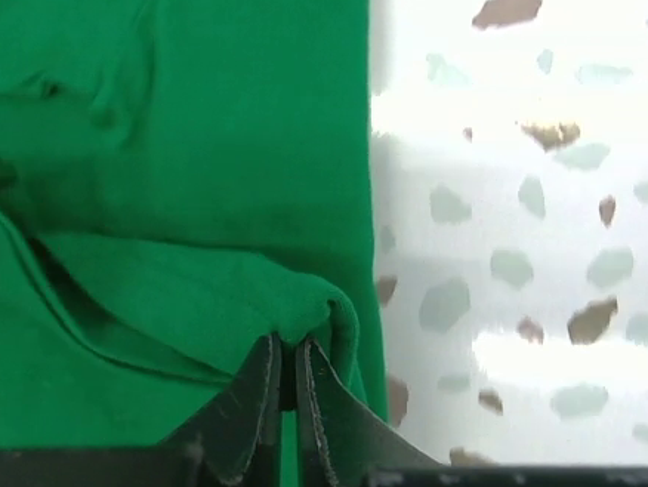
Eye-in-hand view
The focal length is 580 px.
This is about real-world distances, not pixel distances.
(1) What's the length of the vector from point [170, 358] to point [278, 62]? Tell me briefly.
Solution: It's about 10.4 centimetres.
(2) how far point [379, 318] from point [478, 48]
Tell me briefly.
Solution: My estimate is 9.5 centimetres.
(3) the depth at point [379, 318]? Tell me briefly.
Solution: Estimated at 20.2 centimetres.
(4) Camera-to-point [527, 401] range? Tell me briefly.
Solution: That's 20.9 centimetres.
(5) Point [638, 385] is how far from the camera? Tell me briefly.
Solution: Roughly 20.3 centimetres from the viewpoint.
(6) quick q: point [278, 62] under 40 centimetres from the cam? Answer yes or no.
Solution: Yes
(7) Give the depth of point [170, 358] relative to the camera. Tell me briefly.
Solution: I'd say 19.1 centimetres.
